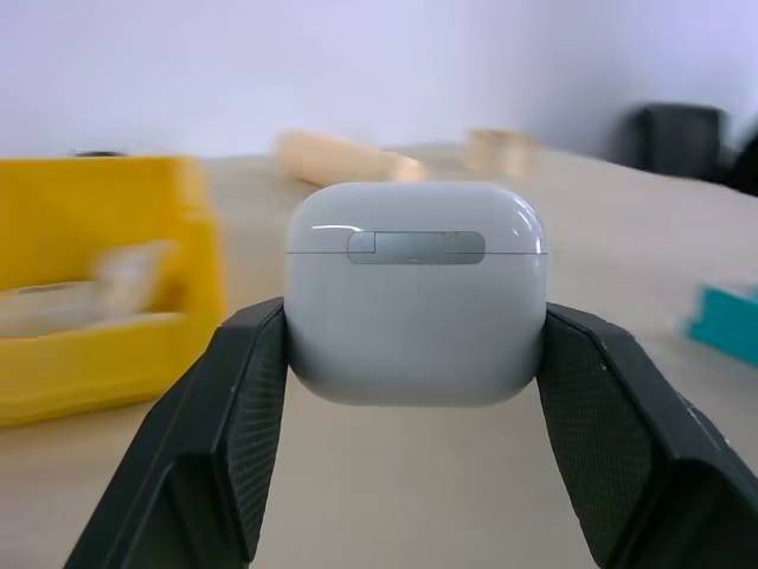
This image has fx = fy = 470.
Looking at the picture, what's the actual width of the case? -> 5.1 cm
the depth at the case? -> 8.8 cm
